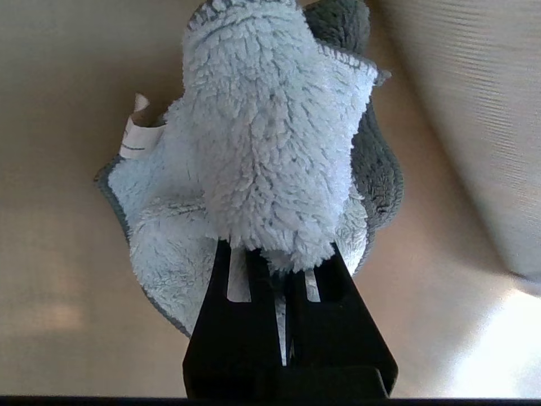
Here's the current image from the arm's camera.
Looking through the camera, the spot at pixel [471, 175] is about 33.5cm away.
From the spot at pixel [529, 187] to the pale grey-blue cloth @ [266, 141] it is 28.7cm.
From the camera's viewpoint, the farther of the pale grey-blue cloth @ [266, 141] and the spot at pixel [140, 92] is the spot at pixel [140, 92].
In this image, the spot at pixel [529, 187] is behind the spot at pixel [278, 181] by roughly 20.4cm.
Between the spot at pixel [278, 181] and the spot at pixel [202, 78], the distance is 3.6cm.
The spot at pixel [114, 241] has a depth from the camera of 18.6cm.
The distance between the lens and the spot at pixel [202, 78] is 10.2cm.
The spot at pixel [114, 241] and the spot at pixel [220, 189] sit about 11.2cm from each other.
